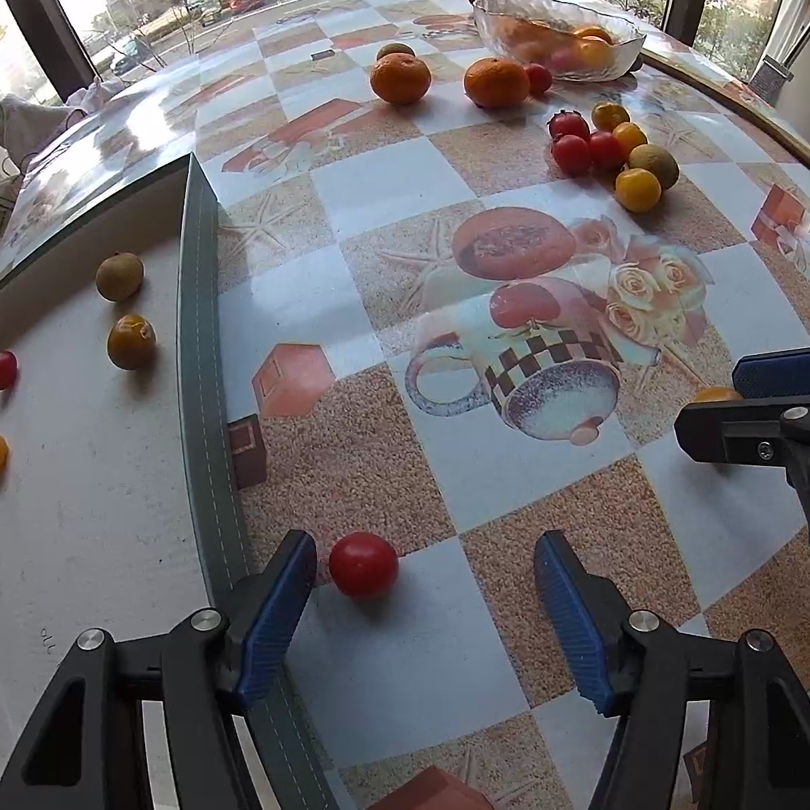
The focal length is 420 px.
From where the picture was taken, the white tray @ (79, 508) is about 13.0 cm away.
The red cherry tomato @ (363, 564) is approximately 2.1 cm in width.
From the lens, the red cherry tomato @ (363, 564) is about 10.9 cm away.
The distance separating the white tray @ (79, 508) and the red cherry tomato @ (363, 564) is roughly 12.9 cm.
